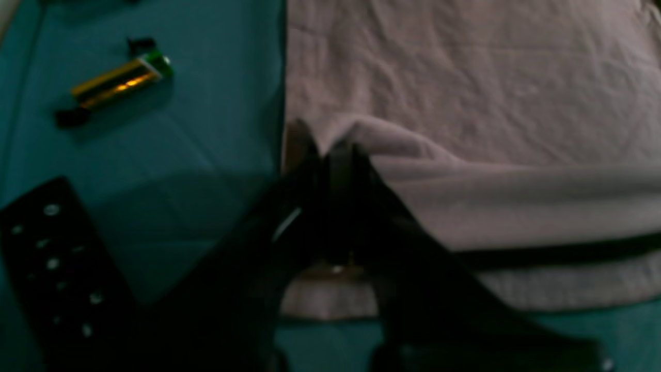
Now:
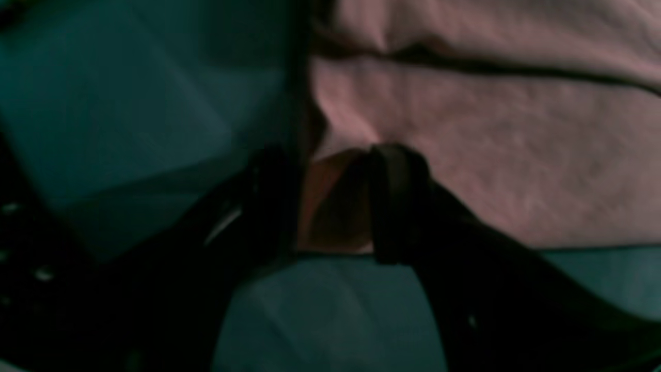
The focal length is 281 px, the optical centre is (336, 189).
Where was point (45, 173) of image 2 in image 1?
[106, 222]
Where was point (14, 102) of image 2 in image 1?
[96, 175]
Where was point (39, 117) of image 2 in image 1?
[110, 184]
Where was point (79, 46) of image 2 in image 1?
[143, 140]
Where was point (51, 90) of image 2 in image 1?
[121, 167]
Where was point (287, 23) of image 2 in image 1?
[278, 119]
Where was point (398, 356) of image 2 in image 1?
out of view
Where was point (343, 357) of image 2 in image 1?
out of view
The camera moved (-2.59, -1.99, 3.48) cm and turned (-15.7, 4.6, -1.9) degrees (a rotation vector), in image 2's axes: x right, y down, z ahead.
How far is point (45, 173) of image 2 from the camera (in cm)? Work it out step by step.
In image 1: (106, 222)
Lens distortion: small
Without the rotation = (106, 222) rotated by (15.7, -4.6, 1.9) degrees = (63, 135)
Parallax in y = 135 − 173 = -38 px
Pixels from centre = 135 − 189 = -54 px
Depth = (focal length × move down − pixels from centre × move ahead) / parallax = (281 × (-1.99) − (-54) × 3.48) / (-38) = (-559.19 − (-187.92)) / (-38) = -371.27 / (-38) = 9.8 cm
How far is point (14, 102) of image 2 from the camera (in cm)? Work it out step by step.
In image 1: (96, 175)
Lens distortion: too large to triangulate
Depth ≈ 9.7 cm
